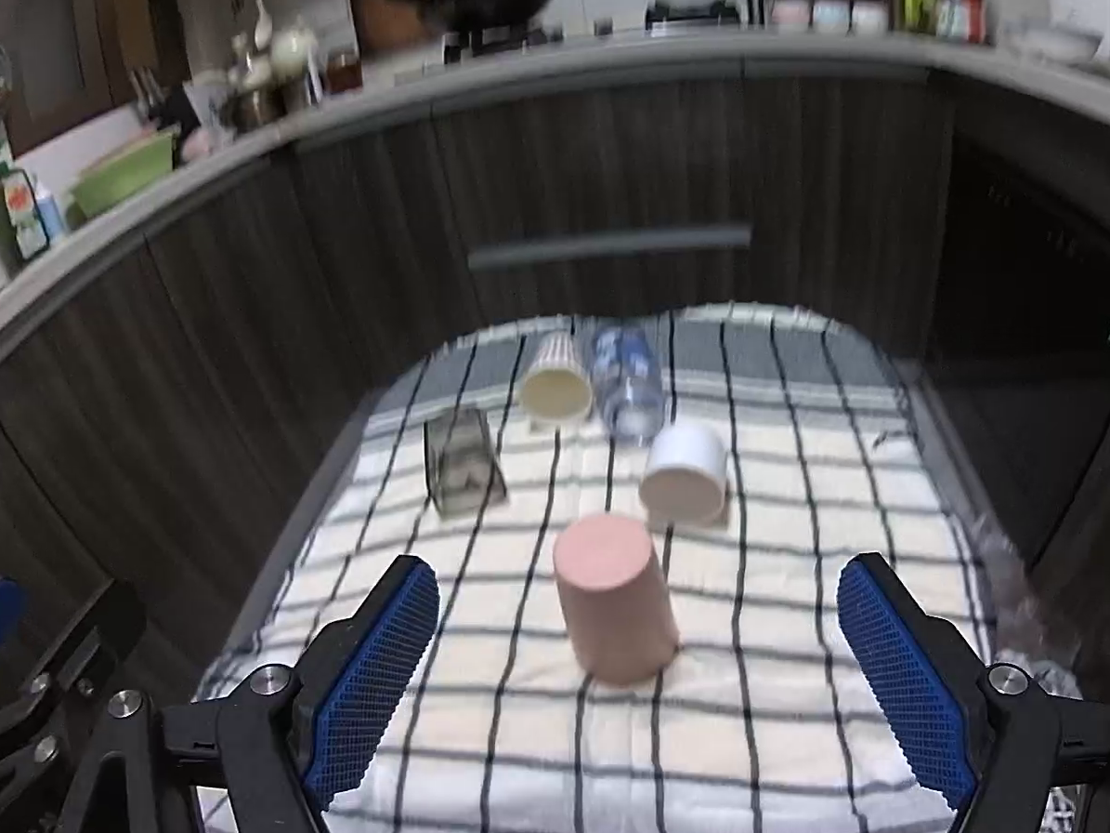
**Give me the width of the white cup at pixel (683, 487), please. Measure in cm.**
6.1

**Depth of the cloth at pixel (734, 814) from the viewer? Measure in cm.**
27.2

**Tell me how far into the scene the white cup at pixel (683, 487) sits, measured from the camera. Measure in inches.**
17.3

